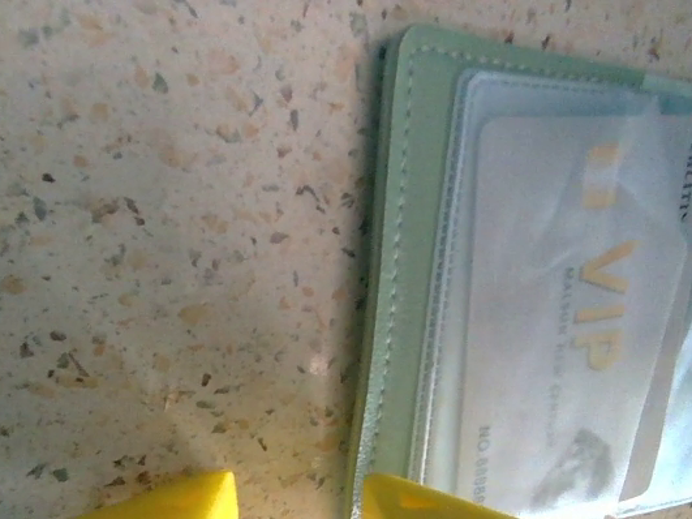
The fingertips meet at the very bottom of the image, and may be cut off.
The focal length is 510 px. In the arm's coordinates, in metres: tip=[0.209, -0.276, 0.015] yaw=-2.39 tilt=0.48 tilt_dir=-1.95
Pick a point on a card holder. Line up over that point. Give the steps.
Card holder: at (451, 84)
Where the gripper would land: (285, 482)
Offset right in the picture ≈ 0.032 m
Offset up in the picture ≈ 0.072 m
Picture right, in the arm's axes = (cos(yaw), sin(yaw)) = (cos(-2.39), sin(-2.39)) = (-0.731, -0.683)
Picture up, in the arm's axes = (-sin(yaw), cos(yaw)) = (0.683, -0.731)
Move = offset right × picture right + offset up × picture up = 0.032 × (-0.731, -0.683) + 0.072 × (0.683, -0.731) = (0.026, -0.074) m
Target = tip + move = (0.209, -0.276) + (0.026, -0.074) = (0.235, -0.350) m
Distance to move = √(0.026² + (-0.074)²) = 0.078 m
Lined up before the move (within 0.02 m)? 0.078 ≥ 0.02, so no
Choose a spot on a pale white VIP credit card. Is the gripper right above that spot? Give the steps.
Pale white VIP credit card: at (581, 248)
Where the gripper would land: (285, 482)
Offset right in the picture ≈ 0.060 m
Offset up in the picture ≈ 0.042 m
Picture right, in the arm's axes = (cos(yaw), sin(yaw)) = (cos(-2.39), sin(-2.39)) = (-0.731, -0.683)
Picture up, in the arm's axes = (-sin(yaw), cos(yaw)) = (0.683, -0.731)
Move = offset right × picture right + offset up × picture up = 0.060 × (-0.731, -0.683) + 0.042 × (0.683, -0.731) = (-0.015, -0.072) m
Target = tip + move = (0.209, -0.276) + (-0.015, -0.072) = (0.194, -0.348) m
Distance to move = √((-0.015)² + (-0.072)²) = 0.074 m
Lined up (within 0.02 m)? 0.074 ≥ 0.02, so no
